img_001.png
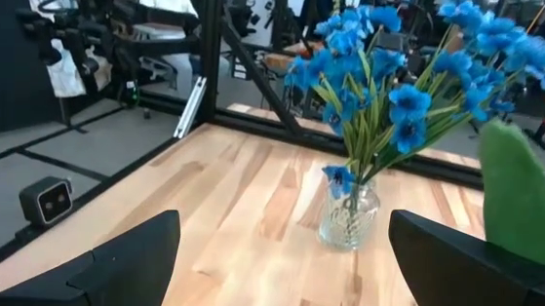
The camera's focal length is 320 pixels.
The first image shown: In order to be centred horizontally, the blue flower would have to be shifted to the left.
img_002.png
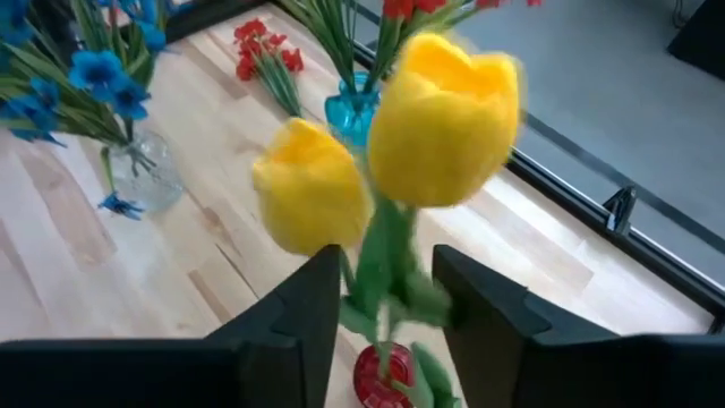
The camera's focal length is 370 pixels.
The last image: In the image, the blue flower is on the left.
